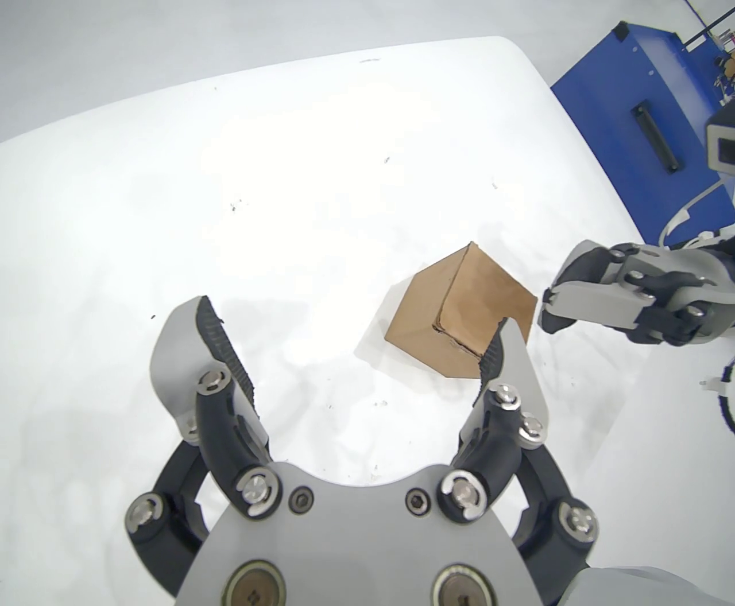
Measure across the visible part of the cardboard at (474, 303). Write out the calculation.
Actual span ≈ 10.6 cm
Edge pixels: (422, 362), (504, 270)
Span in the image = sqrt((504 - 422)^2 + (362 - 270)^2) = 123 px
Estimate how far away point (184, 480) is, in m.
0.077
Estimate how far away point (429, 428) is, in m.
0.262
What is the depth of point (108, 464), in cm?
17.5
